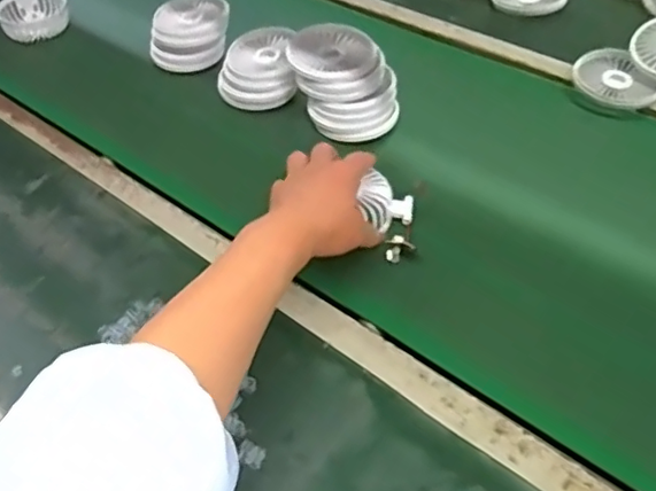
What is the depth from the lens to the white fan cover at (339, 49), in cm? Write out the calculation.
Edge pixels: (286, 56), (379, 48)
True size across the line of sight ≈ 9.3 cm
Size in the image = √((379 − 286)² + (56 − 48)²) = 93 px
Focal length ≈ 640 px
Depth = focal length × true size ÷ size in the image = 640 × 9.3 ÷ 93 = 64.0 cm
